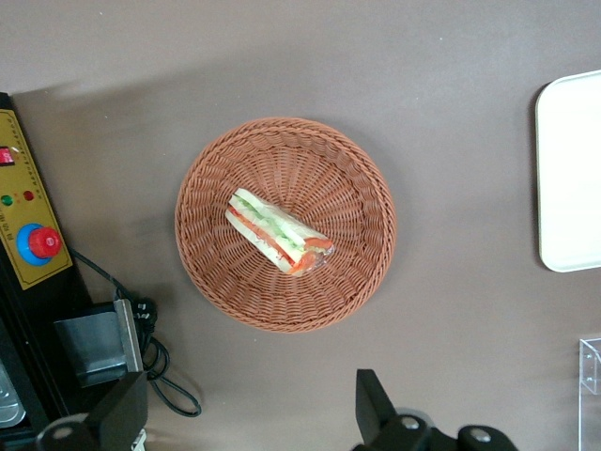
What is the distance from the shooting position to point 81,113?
0.504 meters

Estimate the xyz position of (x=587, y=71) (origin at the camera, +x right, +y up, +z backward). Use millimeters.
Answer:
(361, 201, -462)

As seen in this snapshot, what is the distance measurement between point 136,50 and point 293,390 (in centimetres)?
55.7

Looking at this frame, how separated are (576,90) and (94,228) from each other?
693mm

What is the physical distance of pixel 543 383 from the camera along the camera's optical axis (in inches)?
22.59

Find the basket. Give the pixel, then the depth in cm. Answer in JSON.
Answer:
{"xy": [216, 272], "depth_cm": 52.3}

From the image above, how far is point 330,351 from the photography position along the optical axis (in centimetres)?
57.9

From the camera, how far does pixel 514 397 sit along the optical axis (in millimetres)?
583

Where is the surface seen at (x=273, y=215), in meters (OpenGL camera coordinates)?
(-0.036, 0.018, -0.445)

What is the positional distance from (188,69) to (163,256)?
0.270 meters

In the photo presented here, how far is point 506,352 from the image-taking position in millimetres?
564

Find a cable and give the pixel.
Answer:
[161, 377]

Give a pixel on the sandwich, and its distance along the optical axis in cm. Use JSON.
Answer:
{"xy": [278, 231], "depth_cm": 42.8}

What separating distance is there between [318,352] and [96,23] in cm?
56.3

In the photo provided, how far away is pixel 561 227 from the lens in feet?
1.672

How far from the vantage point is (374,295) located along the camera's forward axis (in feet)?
1.809

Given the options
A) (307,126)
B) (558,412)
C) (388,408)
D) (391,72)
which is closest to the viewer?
(388,408)

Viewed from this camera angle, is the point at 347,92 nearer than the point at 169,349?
Yes

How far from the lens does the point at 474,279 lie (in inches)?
21.15

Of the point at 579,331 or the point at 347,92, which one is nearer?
the point at 347,92
